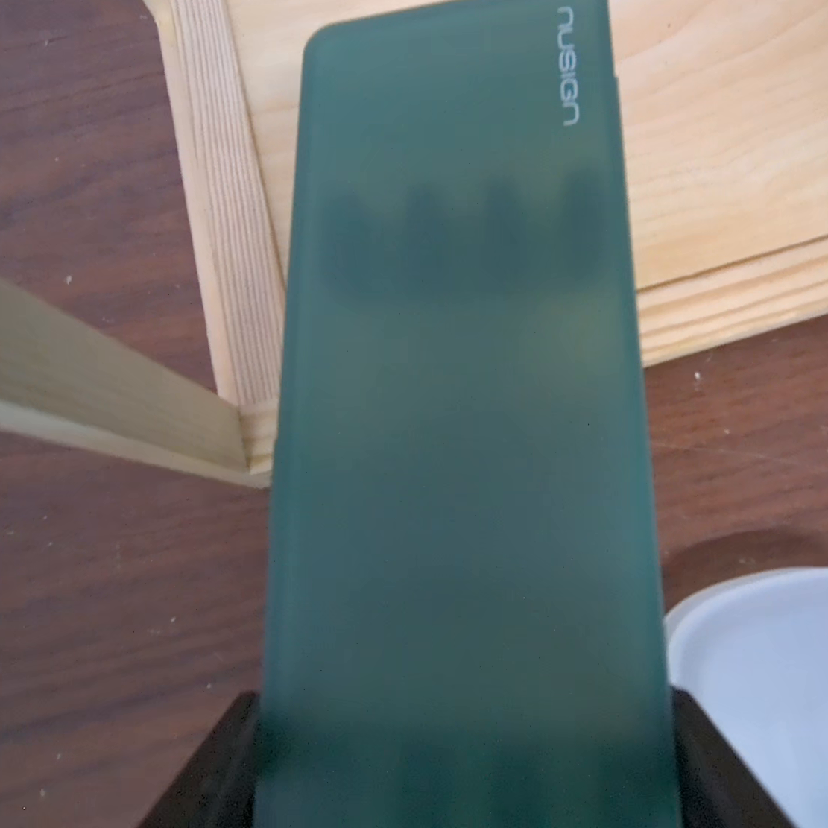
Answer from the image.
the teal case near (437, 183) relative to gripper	left 0.009 metres, up 0.080 metres and forward 0.049 metres
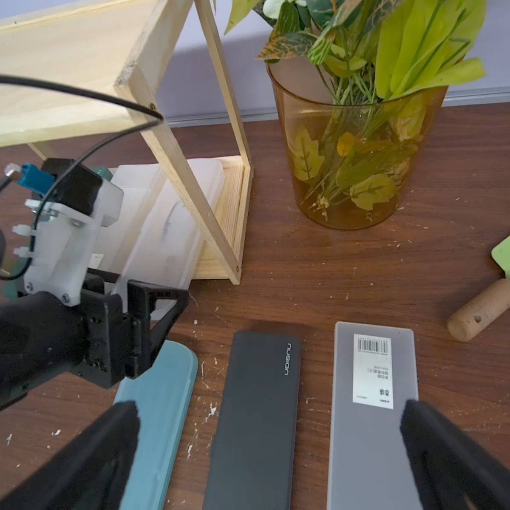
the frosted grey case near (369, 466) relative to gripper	right 0.088 metres, down 0.151 metres and forward 0.071 metres
